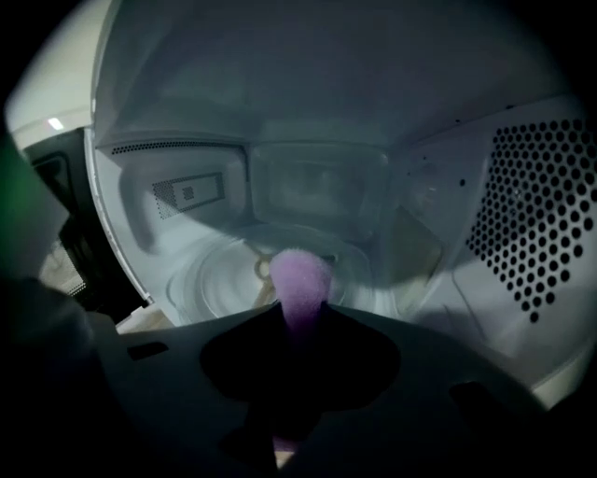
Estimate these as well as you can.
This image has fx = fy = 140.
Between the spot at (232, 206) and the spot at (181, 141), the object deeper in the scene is the spot at (232, 206).
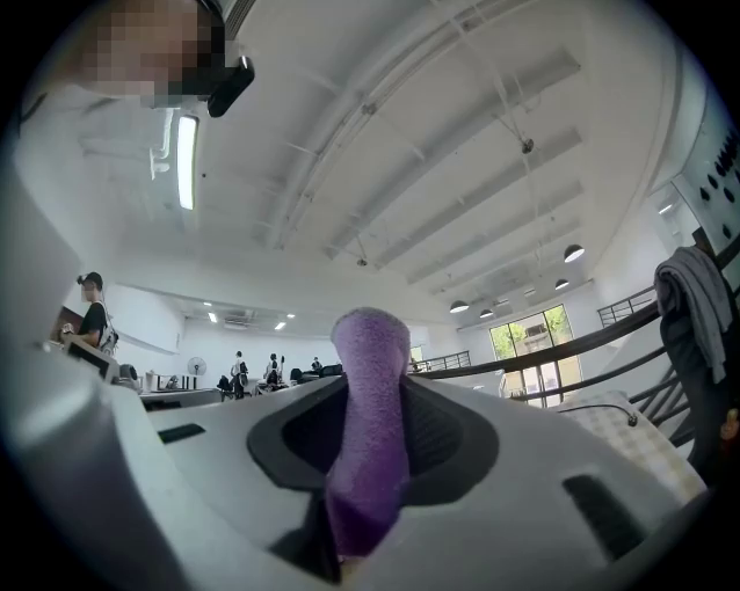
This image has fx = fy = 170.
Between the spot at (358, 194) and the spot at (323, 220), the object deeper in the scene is the spot at (323, 220).
